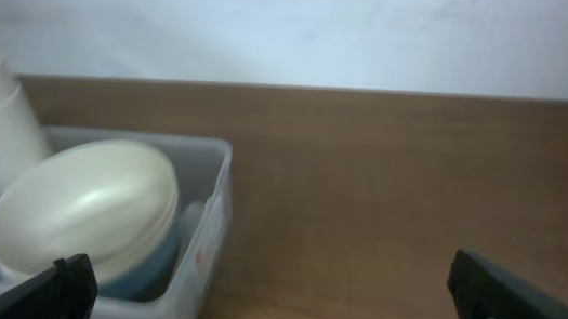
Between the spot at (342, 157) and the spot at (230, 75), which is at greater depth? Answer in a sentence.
The more distant is the spot at (230, 75).
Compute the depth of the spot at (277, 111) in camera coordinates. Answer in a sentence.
It's roughly 58.2 cm from the lens.
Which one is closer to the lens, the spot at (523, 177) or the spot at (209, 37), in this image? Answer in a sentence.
Pretty sure it's the spot at (523, 177).
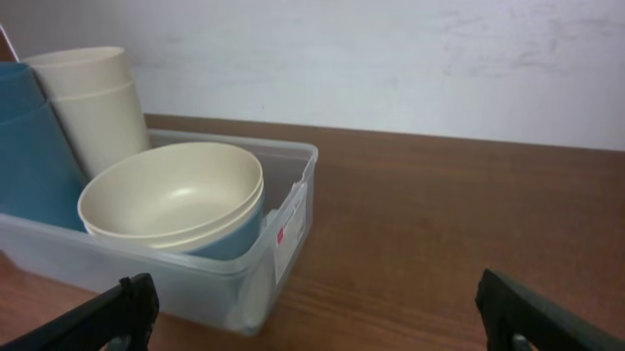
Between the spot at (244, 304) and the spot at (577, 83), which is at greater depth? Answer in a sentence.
The more distant is the spot at (577, 83).
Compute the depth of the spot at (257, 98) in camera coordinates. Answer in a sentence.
It's roughly 67.5 cm from the lens.
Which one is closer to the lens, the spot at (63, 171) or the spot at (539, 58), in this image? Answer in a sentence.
Pretty sure it's the spot at (63, 171).
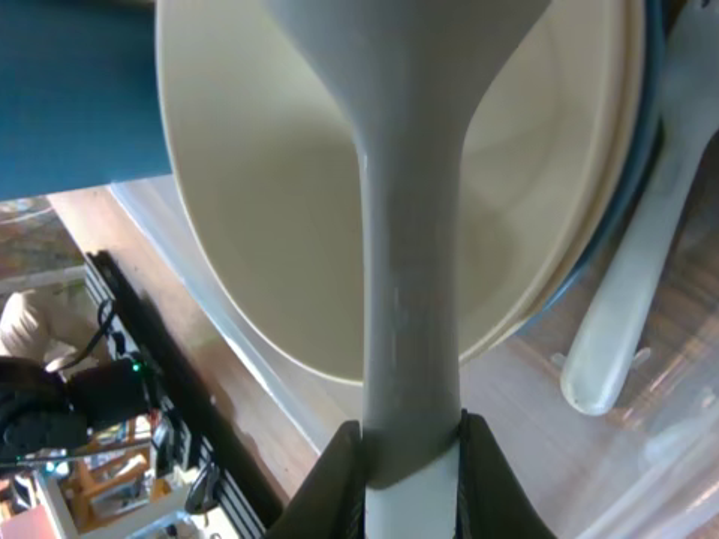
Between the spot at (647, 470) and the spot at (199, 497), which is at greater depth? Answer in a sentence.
The more distant is the spot at (199, 497).
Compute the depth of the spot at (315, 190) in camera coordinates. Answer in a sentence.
It's roughly 20.9 cm from the lens.
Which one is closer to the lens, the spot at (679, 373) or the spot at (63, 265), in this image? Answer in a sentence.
Pretty sure it's the spot at (679, 373).
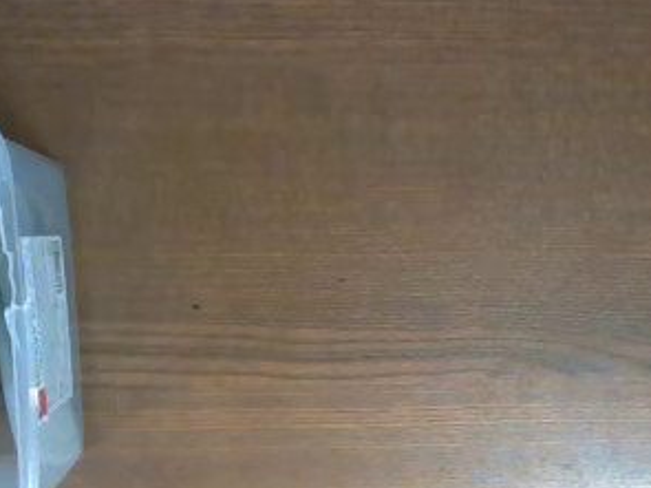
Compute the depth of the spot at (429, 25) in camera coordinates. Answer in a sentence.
It's roughly 39.0 cm from the lens.
